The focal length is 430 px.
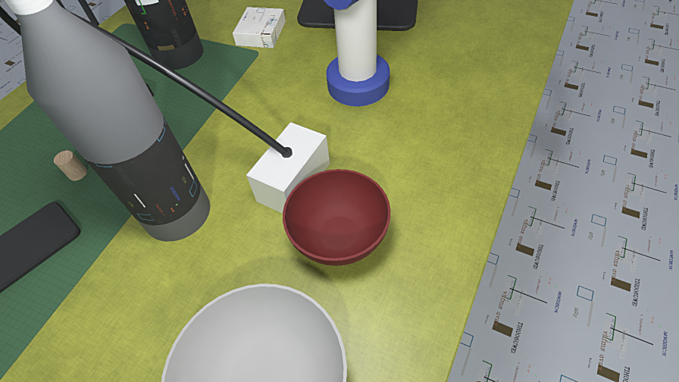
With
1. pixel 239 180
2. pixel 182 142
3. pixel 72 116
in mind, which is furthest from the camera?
pixel 182 142

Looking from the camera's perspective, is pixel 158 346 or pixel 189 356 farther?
pixel 158 346

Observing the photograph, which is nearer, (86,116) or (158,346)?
(86,116)

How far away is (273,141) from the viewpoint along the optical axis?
51.7cm

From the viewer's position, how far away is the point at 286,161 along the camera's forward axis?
0.524 m

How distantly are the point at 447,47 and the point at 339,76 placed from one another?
0.213m

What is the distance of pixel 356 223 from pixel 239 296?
0.169 metres

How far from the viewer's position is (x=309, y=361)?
0.437m

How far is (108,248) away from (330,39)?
495mm

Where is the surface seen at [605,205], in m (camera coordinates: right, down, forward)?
(0.792, 0.044, 1.271)

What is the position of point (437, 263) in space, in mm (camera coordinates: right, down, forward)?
(115, 85, 499)

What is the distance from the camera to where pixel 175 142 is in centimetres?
47.0

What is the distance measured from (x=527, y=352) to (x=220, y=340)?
2.854 ft

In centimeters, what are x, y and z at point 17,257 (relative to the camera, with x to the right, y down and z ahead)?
(-40.0, 8.3, 53.2)

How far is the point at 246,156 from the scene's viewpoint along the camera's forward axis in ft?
2.020

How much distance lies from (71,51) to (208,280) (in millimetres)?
279

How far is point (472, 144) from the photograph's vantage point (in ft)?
1.972

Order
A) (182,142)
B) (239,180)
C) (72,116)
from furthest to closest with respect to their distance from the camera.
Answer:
1. (182,142)
2. (239,180)
3. (72,116)

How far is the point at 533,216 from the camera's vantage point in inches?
49.86

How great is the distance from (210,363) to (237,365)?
0.028 meters

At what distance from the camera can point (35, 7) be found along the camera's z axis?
0.317 meters

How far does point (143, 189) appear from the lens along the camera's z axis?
1.486ft

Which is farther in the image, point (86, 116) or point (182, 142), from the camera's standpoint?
point (182, 142)
